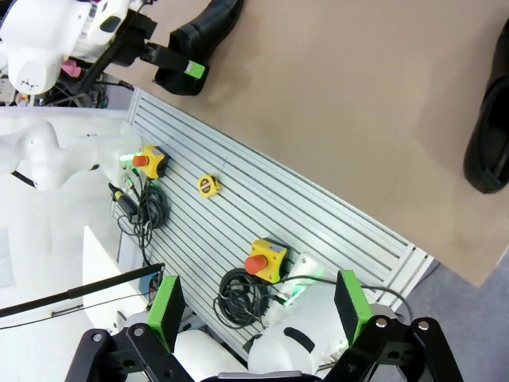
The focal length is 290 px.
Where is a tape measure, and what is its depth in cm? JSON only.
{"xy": [207, 185], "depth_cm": 77.0}
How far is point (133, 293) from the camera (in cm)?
92.8
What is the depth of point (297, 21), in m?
0.433
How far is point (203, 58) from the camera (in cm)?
52.0
